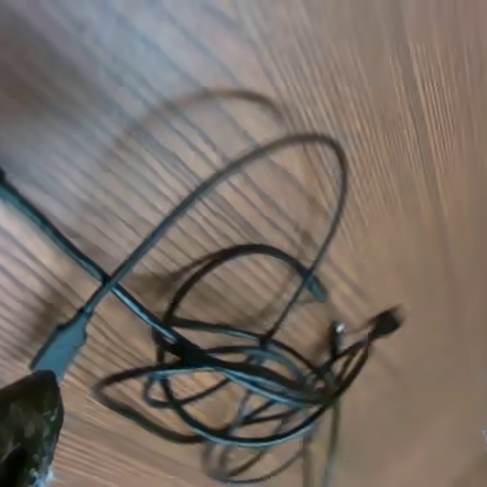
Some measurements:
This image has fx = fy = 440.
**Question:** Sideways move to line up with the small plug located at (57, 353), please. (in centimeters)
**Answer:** 11.1 centimeters to the left

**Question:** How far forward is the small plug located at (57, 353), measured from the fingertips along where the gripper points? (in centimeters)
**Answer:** ~10.0 centimeters

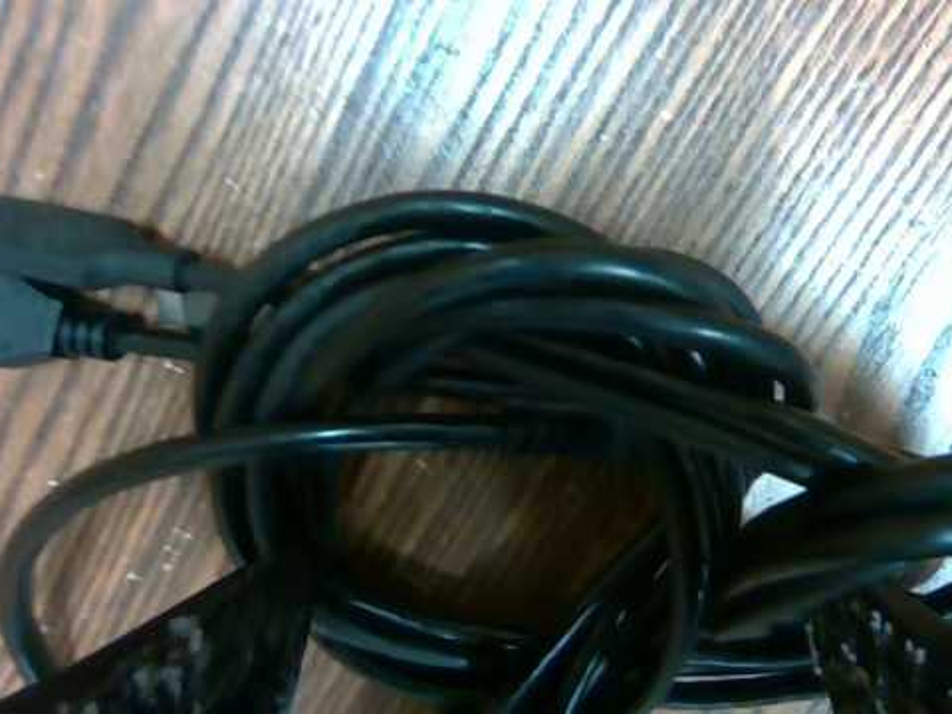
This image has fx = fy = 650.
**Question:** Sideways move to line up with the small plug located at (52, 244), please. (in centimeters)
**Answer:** 7.9 centimeters to the left

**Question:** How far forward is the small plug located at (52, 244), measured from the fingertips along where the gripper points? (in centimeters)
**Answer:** ~2.5 centimeters

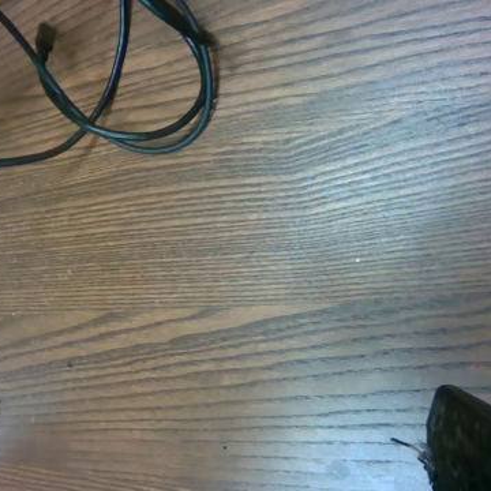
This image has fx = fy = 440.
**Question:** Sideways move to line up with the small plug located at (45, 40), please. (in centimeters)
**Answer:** 12.0 centimeters to the left

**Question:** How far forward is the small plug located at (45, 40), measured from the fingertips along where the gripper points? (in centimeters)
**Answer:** ~26.4 centimeters

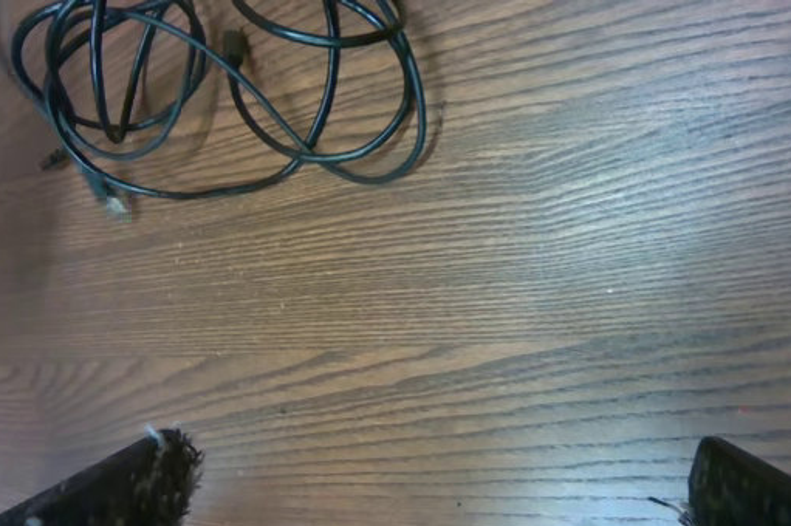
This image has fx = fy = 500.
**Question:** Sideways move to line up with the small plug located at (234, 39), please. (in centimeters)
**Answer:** 13.4 centimeters to the left

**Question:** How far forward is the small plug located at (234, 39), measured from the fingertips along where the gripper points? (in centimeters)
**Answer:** ~26.7 centimeters

